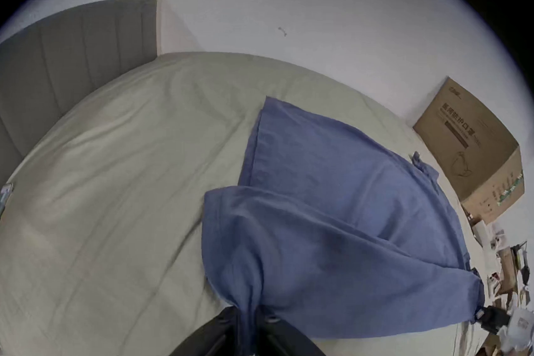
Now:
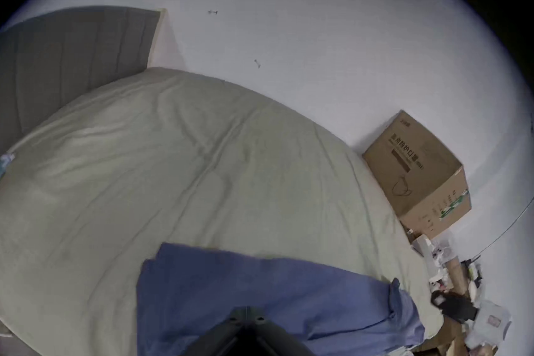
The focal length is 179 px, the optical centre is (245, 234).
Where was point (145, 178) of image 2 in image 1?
[156, 184]
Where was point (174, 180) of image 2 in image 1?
[198, 181]
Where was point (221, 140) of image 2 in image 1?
[261, 116]
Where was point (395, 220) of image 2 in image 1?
[458, 206]
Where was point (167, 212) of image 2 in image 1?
[190, 238]
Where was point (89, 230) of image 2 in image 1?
[86, 275]
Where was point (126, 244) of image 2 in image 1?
[133, 297]
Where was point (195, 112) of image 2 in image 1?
[220, 87]
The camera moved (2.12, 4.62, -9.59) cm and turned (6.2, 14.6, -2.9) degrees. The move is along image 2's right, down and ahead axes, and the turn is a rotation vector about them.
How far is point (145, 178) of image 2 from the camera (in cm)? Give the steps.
In image 1: (156, 184)
Lens distortion: too large to triangulate
Estimated depth ≈ 24.6 cm
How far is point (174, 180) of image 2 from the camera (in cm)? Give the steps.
In image 1: (198, 181)
Lens distortion: too large to triangulate
Estimated depth ≈ 26.5 cm
